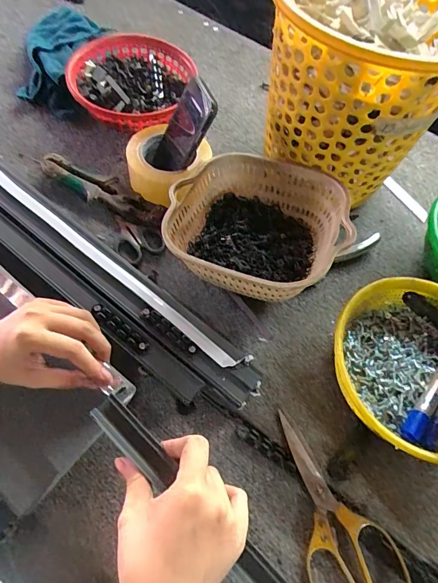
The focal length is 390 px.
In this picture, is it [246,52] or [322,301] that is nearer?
[322,301]

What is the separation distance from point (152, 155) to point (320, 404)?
407mm

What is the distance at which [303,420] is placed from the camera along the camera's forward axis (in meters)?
0.421

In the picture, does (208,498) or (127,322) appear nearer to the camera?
(208,498)

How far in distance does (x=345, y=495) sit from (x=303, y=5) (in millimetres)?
519

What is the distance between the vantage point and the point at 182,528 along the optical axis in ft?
0.828

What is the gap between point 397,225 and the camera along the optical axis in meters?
0.564

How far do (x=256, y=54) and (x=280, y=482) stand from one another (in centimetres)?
73.8

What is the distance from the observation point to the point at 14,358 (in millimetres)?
349

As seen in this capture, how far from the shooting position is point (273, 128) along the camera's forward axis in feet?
1.678

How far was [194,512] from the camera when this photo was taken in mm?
256

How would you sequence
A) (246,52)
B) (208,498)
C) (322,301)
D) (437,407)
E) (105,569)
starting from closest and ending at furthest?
(208,498) → (105,569) → (437,407) → (322,301) → (246,52)

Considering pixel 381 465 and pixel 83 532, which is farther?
pixel 381 465

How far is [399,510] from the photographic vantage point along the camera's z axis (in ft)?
1.262

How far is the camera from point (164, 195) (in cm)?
52.1

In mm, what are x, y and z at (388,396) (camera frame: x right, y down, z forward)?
(181, 112, 414)

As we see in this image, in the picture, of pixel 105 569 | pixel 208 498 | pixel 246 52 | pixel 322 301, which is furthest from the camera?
pixel 246 52

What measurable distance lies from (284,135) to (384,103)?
135 millimetres

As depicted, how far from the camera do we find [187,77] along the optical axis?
2.105ft

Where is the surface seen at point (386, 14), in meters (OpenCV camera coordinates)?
(0.171, -0.283, 0.395)

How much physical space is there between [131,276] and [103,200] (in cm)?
13.9

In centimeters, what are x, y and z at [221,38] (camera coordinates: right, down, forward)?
(0.6, -48.9, 74.7)

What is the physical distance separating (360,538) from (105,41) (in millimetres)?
765
